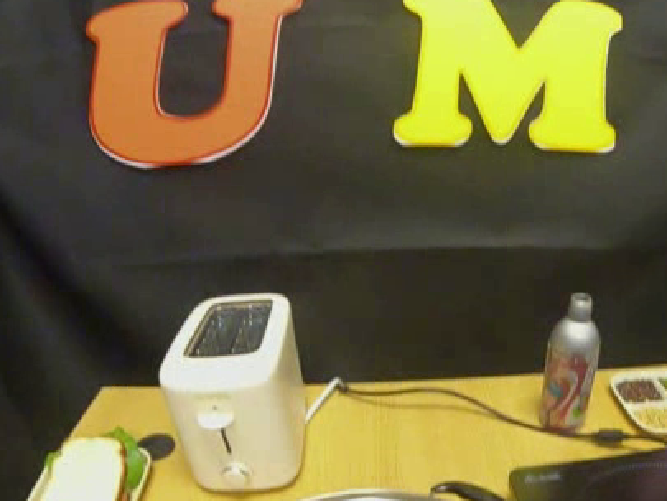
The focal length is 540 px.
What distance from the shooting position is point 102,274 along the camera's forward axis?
0.779 metres

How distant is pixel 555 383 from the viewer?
55.6 centimetres

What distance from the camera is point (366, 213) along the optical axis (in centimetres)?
78.1

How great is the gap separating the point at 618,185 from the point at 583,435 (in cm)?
46.7

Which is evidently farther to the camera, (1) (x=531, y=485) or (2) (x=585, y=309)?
(2) (x=585, y=309)

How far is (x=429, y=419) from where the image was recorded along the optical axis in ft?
2.044

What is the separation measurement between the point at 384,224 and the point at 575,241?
30.8 cm

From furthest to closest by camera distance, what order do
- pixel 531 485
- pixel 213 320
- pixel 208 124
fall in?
pixel 208 124 > pixel 213 320 > pixel 531 485

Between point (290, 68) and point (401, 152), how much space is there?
22.2cm

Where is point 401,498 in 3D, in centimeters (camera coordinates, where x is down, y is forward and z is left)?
(22.9, 38.8, -4.4)

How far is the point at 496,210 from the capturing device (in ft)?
2.537

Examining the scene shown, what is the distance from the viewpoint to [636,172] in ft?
2.443

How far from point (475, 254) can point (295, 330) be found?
0.309m

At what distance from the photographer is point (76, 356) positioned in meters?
0.801

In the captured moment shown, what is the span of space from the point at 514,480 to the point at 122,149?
0.720m

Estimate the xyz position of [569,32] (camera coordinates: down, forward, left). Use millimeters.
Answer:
(-409, 714, -328)

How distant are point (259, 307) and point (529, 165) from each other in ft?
1.498

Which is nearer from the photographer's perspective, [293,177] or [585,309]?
[585,309]

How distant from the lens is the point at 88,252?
30.30 inches

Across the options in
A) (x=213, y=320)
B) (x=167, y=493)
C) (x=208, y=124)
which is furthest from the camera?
(x=208, y=124)

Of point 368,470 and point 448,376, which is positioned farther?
point 448,376

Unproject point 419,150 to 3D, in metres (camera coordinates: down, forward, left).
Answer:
(-0.167, 0.760, -0.117)

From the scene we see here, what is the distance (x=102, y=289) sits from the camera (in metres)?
0.784
